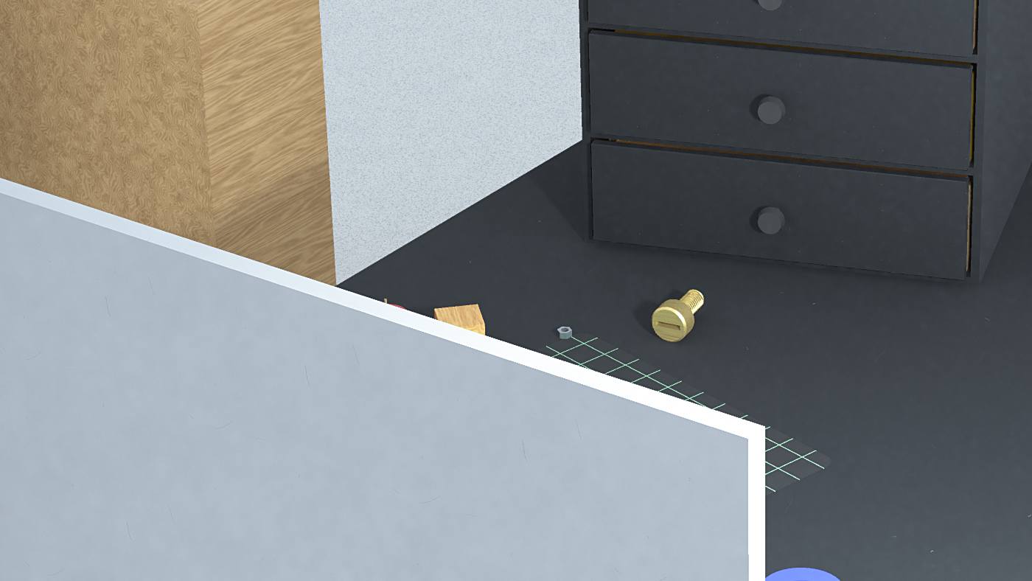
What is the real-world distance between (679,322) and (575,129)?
2418mm

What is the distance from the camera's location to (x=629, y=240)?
3612 mm

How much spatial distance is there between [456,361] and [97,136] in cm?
196.9

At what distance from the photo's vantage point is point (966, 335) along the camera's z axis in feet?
11.265

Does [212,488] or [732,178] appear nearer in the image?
[212,488]

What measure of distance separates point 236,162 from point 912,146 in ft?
3.792

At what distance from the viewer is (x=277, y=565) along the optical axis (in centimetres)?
274.3

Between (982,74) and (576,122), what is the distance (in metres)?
2.448

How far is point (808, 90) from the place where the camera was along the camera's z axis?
347.5cm

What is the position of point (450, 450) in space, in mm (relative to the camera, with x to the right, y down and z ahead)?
(-48, 116, 2572)

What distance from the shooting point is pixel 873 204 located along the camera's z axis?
3.509 metres

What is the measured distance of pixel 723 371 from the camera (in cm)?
338.3

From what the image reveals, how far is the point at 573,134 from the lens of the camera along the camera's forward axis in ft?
19.043

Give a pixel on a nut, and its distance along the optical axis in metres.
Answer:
(565, 332), 3.450 metres

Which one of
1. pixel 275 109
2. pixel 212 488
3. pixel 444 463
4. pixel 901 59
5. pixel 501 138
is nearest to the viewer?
pixel 444 463

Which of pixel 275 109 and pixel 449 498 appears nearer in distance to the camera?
pixel 449 498

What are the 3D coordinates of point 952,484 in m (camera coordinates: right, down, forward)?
(0.394, 0.175, 3.179)

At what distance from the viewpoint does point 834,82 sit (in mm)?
3462
